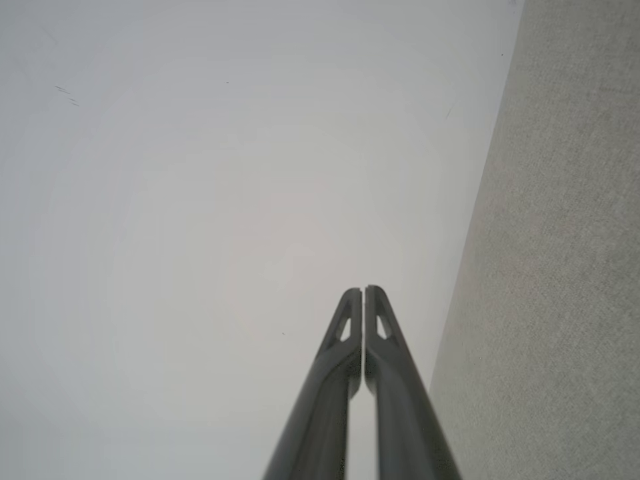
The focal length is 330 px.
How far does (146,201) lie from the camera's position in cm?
54.7

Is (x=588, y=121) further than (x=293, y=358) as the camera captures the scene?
No

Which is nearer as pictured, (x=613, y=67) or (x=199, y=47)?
(x=613, y=67)

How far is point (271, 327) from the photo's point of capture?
0.643 meters

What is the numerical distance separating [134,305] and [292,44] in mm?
517

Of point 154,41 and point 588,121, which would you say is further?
point 154,41

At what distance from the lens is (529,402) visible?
0.236 m

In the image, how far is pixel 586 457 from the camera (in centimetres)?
17.6

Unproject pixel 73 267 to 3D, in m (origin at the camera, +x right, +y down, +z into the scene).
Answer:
(-0.421, 0.048, 0.602)

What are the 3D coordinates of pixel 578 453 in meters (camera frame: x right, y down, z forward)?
(0.158, 0.132, 0.182)

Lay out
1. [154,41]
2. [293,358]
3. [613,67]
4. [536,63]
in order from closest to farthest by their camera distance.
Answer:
[613,67] → [536,63] → [154,41] → [293,358]

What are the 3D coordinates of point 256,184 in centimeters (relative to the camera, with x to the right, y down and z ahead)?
(-9.9, -8.7, 53.4)

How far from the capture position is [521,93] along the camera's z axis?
0.913 ft

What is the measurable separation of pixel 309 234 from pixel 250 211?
103 millimetres

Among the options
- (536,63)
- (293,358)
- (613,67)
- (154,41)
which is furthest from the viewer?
(293,358)

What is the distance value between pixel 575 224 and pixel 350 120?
36.2 centimetres

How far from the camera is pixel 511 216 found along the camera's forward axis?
11.06 inches

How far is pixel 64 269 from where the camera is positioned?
60.4cm

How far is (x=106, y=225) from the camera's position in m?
0.566

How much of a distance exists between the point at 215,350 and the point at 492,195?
57.2cm

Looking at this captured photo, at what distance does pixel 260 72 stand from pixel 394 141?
216mm

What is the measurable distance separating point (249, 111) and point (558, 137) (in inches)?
15.79

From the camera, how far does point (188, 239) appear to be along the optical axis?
572 millimetres
